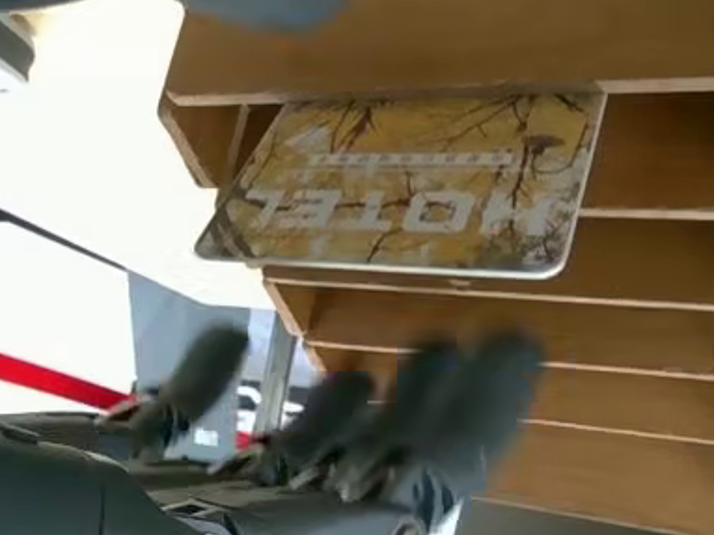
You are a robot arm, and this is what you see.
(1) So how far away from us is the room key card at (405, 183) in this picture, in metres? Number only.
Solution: 0.117
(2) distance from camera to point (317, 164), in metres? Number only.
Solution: 0.126
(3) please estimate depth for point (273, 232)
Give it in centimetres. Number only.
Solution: 11.7
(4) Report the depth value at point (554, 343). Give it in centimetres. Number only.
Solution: 17.4
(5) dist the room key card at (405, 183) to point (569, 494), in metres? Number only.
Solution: 0.126
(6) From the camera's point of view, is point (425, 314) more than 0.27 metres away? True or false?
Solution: False
